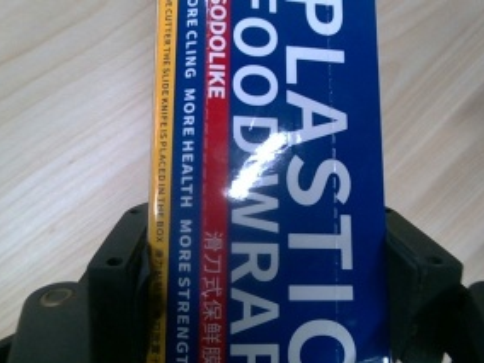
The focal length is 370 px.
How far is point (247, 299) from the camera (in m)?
0.08
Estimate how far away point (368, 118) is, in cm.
9.0
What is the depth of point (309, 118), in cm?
8.9
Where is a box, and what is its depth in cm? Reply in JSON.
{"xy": [268, 339], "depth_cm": 8.0}
